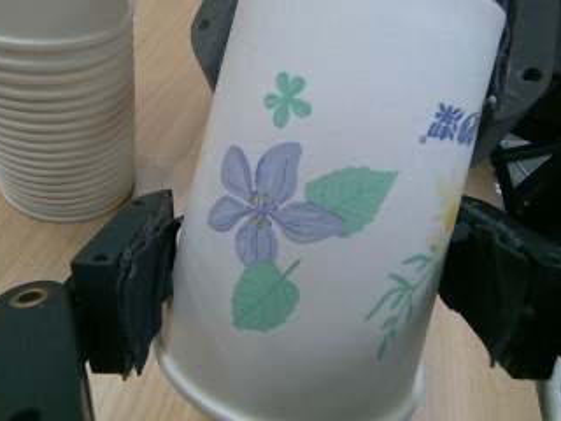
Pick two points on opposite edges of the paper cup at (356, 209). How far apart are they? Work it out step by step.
Actual span ≈ 5.3 cm
Edge pixels: (197, 173), (450, 231)
Span in the image = √((450 − 197)² + (231 − 173)²) = 260 px
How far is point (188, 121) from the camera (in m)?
0.27
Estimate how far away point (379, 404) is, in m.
0.08
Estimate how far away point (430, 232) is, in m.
0.07
